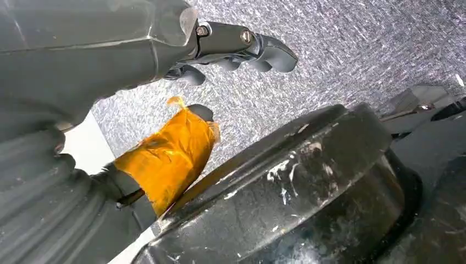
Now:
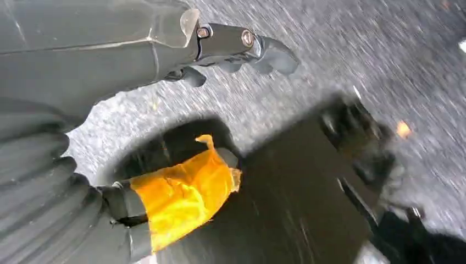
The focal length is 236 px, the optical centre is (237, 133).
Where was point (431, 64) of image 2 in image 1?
out of view
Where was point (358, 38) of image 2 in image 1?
out of view
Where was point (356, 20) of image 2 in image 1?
out of view
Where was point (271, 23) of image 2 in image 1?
out of view
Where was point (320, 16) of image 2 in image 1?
out of view
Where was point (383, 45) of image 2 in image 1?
out of view
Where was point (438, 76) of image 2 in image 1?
out of view
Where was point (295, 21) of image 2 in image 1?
out of view
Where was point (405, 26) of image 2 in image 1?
out of view
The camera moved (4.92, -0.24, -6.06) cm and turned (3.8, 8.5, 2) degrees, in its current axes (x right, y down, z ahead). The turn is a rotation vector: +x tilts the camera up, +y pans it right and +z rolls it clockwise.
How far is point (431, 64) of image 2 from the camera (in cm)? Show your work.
Match in image 1: out of view, so can't triangulate
Estimated depth ≈ 47.3 cm
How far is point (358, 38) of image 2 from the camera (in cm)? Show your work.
Match in image 1: out of view, so can't triangulate
Estimated depth ≈ 51.8 cm
